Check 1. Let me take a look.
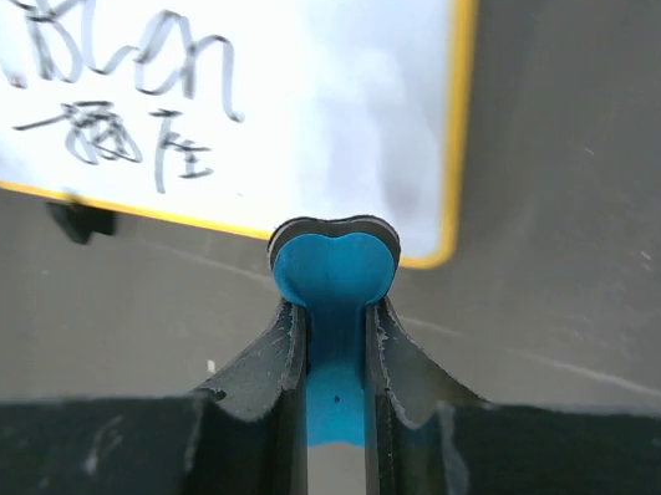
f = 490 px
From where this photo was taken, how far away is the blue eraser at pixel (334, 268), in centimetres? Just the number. 12.9
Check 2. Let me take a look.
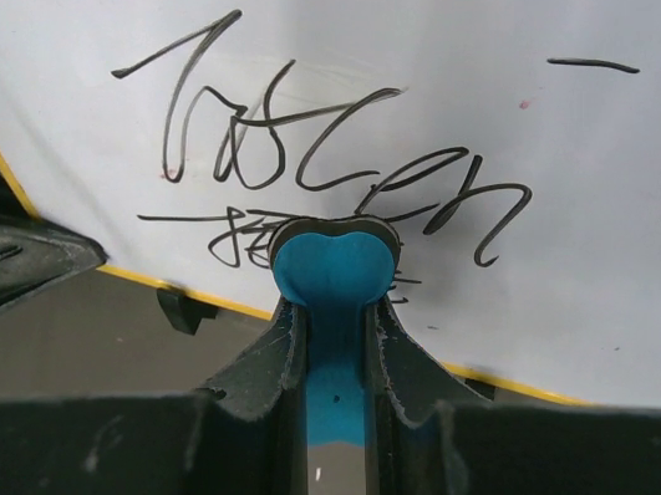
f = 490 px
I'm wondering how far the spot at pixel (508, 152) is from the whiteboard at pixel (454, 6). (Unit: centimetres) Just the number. 4.0
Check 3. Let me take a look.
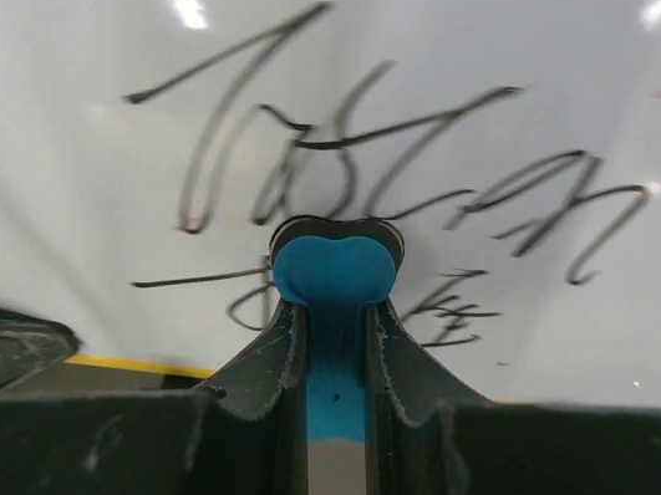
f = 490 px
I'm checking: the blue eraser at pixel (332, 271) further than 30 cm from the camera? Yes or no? no
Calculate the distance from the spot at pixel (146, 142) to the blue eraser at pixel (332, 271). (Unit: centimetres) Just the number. 5.7
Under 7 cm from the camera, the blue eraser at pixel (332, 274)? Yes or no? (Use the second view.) no
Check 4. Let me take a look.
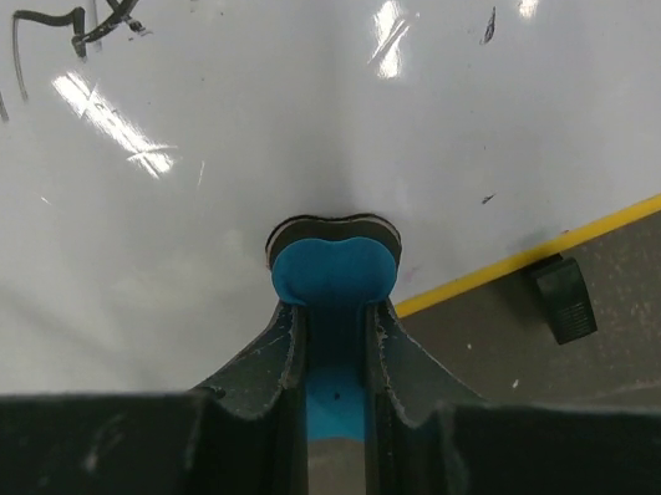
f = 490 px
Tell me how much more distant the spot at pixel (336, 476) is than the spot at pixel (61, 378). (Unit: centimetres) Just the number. 3.2
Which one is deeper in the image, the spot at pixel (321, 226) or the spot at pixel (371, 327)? spot at pixel (321, 226)
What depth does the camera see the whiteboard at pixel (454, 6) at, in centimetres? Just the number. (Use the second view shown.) 10.5
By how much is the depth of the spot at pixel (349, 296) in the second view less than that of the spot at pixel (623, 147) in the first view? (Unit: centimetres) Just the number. 8.3
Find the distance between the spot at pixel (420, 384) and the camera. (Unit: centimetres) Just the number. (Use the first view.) 8.5
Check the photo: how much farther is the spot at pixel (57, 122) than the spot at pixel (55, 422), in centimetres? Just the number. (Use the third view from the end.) 14.7
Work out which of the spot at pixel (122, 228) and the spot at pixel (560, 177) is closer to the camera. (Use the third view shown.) spot at pixel (560, 177)
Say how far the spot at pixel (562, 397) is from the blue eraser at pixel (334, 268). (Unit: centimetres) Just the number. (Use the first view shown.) 16.9
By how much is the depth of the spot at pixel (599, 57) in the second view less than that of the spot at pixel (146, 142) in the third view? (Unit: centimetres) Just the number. 2.3
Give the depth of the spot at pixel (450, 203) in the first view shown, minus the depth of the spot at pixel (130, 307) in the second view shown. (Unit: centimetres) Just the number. -9.8
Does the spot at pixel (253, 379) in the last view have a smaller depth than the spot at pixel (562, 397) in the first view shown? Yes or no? yes
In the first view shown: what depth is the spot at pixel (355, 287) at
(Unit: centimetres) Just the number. 12.9
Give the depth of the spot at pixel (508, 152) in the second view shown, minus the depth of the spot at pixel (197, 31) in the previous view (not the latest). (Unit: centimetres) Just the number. 2.2
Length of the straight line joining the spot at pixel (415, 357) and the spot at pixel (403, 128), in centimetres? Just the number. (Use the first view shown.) 10.2
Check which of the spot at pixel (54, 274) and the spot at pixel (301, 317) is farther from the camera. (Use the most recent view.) spot at pixel (54, 274)
